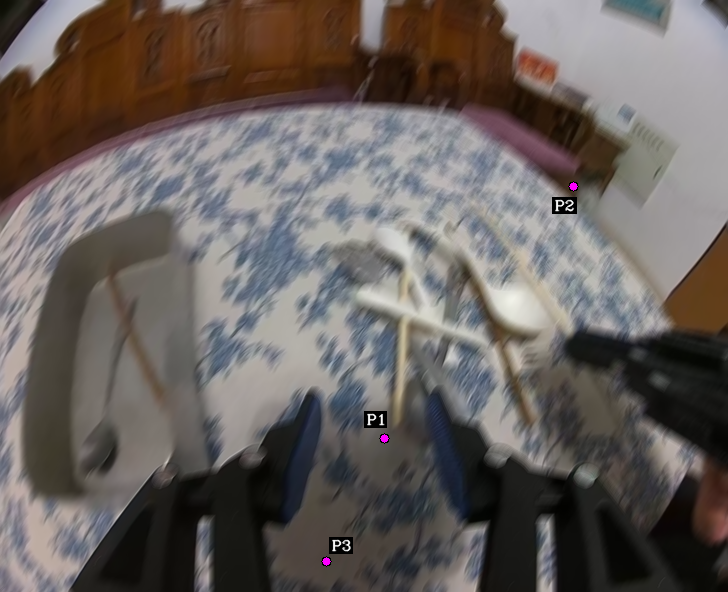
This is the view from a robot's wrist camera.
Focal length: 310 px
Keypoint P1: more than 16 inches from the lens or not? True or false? false
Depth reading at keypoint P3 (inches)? ~4.5 inches
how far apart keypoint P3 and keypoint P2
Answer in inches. ~54.7 inches
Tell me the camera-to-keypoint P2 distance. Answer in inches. ~39.3 inches
